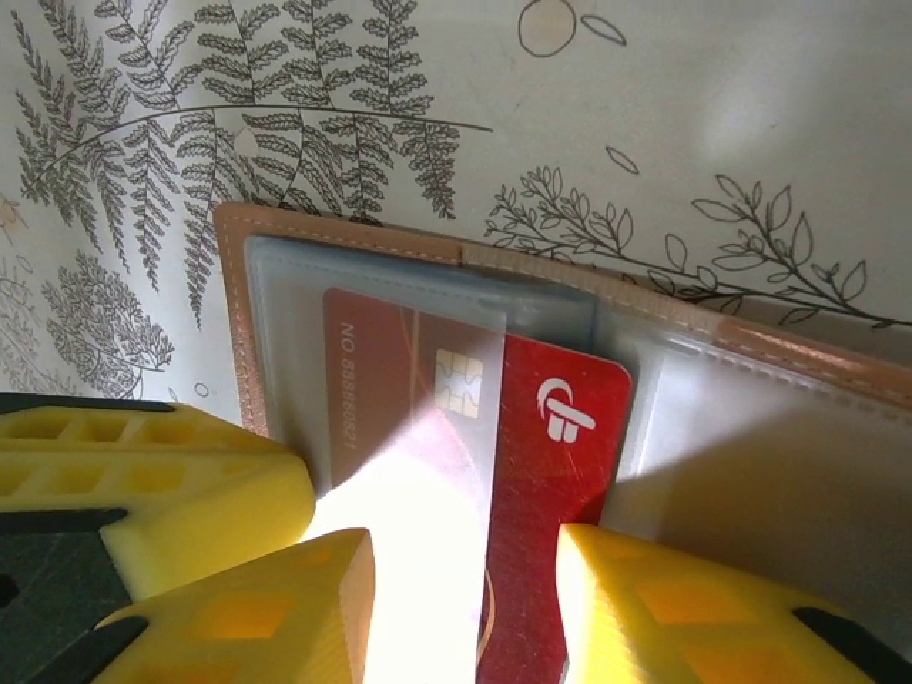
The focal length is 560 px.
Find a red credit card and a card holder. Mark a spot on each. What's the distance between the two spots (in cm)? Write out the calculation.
Red credit card: at (565, 399), depth ≈ 8.2 cm
Card holder: at (767, 463), depth ≈ 7.4 cm
Offset across the image ≈ 2.7 cm
Depth offset = 8.2 - 7.4 = 0.8 cm
Total distance = √(offset across the image² + depth offset²) = √(2.7² + 0.8²) = 2.8 cm
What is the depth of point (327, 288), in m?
0.100
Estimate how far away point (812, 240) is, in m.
0.070
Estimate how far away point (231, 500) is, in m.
0.100
